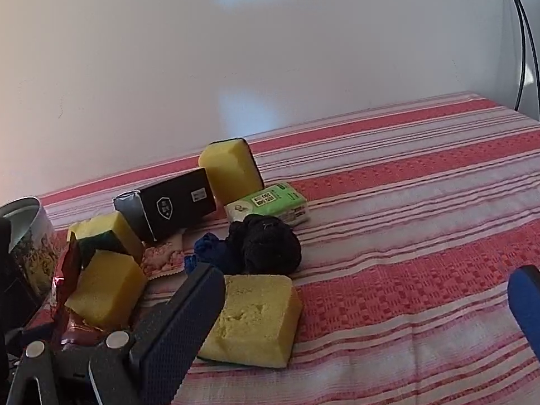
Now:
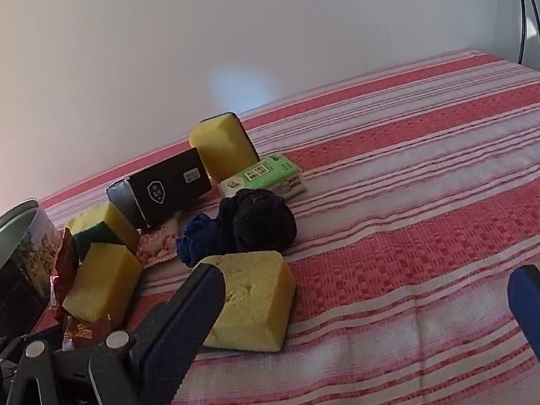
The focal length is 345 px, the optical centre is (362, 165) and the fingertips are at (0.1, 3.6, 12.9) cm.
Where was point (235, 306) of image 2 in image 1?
[247, 324]
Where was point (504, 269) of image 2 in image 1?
[493, 303]
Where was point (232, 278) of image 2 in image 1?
[243, 297]
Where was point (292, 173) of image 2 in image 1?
[298, 203]
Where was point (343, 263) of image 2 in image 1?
[346, 291]
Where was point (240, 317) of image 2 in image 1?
[253, 334]
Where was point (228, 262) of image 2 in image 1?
[239, 282]
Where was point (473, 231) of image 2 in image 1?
[466, 268]
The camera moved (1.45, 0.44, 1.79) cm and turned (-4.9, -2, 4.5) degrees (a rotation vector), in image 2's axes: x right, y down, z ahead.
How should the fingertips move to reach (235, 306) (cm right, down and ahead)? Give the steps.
In image 1: (247, 324)
Lens distortion: significant, but it mostly cancels in the depth
Corrected for the turn = (247, 324) rotated by (4.9, 2, -4.5) degrees = (275, 296)
Disparity in x = 275 - 235 = 40 px
Pixels from centre = 275 - 362 = -87 px
Depth = (focal length × move right - pixels from centre × move ahead) / disparity = (345 × 1.45 - (-87) × 1.79) / 40 = (500.25 - (-155.73)) / 40 = 655.98 / 40 = 16.4 cm
Right of the camera ≈ -6.8 cm
Down from the camera ≈ 7.5 cm
From the fingertips = (right, down, depth) - fingertips = (-6.8, 7.5, 16.4) - (0.1, 3.6, 12.9) = (-6.9, 3.9, 3.5) cm
Would the fingertips close on that exact spot? no
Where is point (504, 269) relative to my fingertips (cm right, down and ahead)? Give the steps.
In image 1: (493, 303)
Lens distortion: too large to triangulate
Depth ≈ 17.2 cm
Right of the camera ≈ 7.8 cm
Down from the camera ≈ 5.7 cm
From the fingertips = (right, down, depth) - fingertips = (7.8, 5.7, 17.2) - (0.1, 3.6, 12.9) = (7.7, 2.1, 4.3) cm
Would the fingertips close on that exact spot? no
